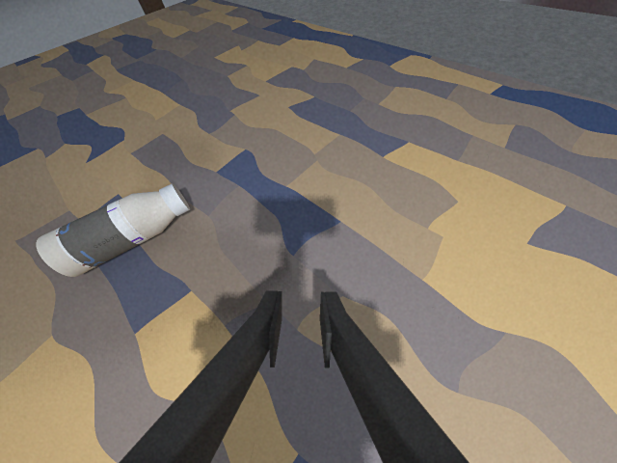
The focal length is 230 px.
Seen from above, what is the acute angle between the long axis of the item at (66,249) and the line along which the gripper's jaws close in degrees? 34
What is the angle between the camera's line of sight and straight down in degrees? 32
